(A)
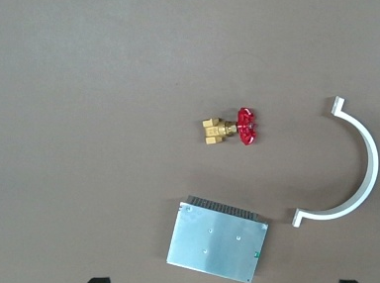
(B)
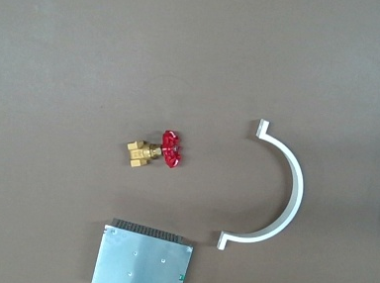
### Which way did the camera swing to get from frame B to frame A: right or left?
left

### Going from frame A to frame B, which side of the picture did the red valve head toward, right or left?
left

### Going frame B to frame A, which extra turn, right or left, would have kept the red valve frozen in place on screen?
right

